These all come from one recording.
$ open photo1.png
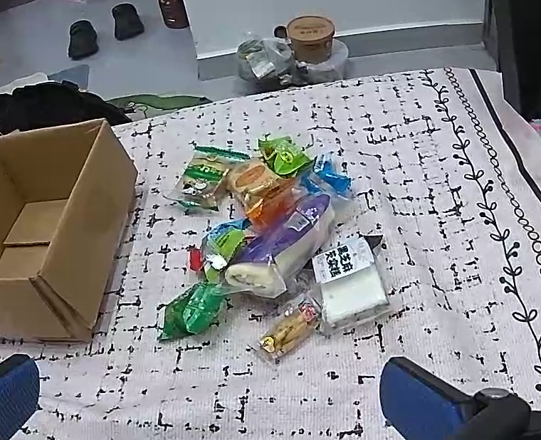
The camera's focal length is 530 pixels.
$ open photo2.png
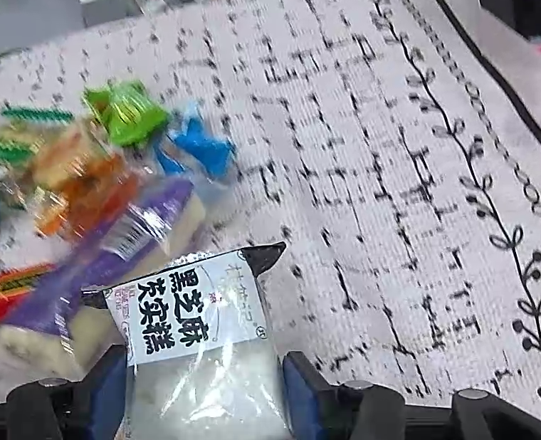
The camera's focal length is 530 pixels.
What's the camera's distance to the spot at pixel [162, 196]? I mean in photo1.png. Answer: Depth: 0.557 m.
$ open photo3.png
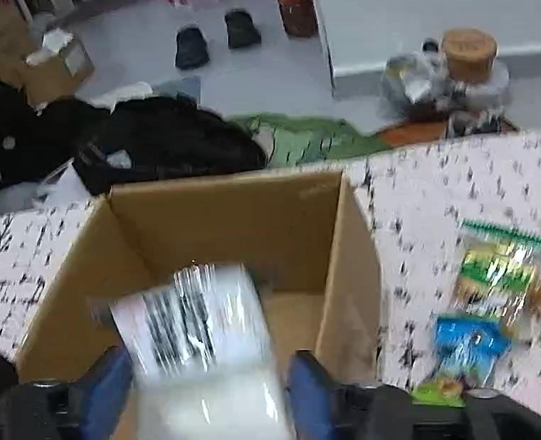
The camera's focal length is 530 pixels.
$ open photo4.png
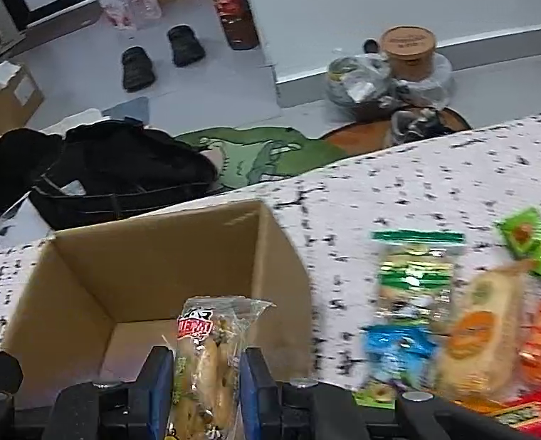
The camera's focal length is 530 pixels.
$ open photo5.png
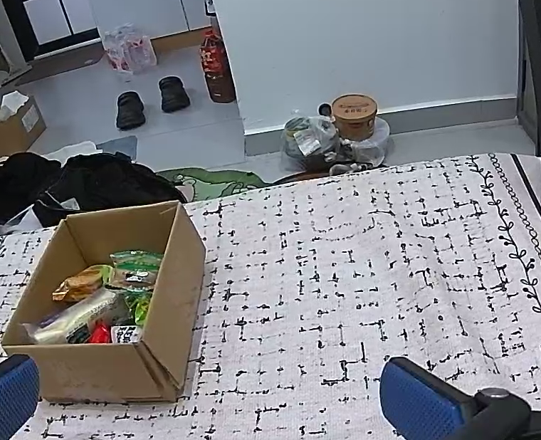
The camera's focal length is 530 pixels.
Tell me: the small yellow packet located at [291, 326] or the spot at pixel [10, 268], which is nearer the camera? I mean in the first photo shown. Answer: The small yellow packet located at [291, 326] is closer.
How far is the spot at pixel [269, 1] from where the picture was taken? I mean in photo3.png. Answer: 2.040 m.
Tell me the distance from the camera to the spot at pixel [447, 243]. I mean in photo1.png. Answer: The depth is 0.446 m.
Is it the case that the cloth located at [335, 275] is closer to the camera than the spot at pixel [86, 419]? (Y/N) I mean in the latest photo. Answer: N.
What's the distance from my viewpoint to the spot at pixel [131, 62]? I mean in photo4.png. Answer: It's 1.738 m away.
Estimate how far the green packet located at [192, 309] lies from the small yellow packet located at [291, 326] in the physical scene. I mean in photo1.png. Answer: Around 0.077 m.
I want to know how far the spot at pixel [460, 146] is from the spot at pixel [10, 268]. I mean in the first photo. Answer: About 0.487 m apart.
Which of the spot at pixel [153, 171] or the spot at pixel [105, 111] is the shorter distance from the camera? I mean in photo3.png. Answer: It's the spot at pixel [153, 171].
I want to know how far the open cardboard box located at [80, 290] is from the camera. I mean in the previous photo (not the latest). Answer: Approximately 0.357 m.
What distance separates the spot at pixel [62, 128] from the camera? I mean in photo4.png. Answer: About 1.686 m.
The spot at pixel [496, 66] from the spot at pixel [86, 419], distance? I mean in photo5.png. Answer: Looks like 1.578 m.
